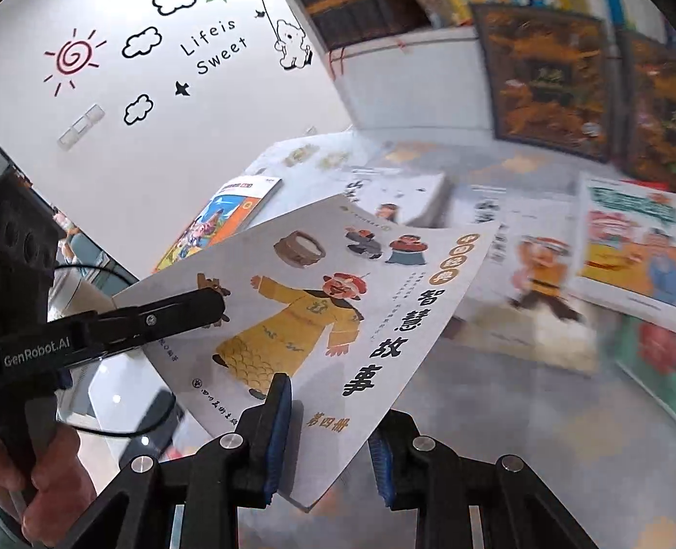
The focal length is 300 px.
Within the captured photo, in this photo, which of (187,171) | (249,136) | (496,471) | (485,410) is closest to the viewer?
(496,471)

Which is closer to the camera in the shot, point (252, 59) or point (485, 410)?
point (485, 410)

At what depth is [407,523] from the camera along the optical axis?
0.516ft

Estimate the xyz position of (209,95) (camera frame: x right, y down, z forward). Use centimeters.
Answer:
(-66.3, -98.5, 129.3)

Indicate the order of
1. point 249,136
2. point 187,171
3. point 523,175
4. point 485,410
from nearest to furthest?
point 485,410 → point 523,175 → point 187,171 → point 249,136

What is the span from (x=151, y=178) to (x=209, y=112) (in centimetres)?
47.7

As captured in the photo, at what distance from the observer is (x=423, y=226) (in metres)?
0.31

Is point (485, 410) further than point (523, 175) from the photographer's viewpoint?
No

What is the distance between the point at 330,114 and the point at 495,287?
2126mm

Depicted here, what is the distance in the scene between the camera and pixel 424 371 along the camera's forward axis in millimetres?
231

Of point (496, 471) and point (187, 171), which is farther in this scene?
point (187, 171)

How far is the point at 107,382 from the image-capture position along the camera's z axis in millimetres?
411

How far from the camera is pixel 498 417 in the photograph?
0.18 meters

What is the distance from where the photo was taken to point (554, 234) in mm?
253

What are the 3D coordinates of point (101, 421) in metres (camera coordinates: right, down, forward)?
(-0.410, 0.242, 0.350)

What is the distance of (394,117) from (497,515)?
0.60 metres

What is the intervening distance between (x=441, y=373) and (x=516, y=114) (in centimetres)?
39.7

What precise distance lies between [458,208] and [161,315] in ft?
1.03

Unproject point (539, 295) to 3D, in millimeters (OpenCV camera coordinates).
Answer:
(179, 13, 222)

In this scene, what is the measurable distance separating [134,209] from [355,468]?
145.7 centimetres

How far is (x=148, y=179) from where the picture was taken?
1183mm

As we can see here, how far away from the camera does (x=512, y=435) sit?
0.558ft

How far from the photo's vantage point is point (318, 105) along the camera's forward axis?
1.90 m
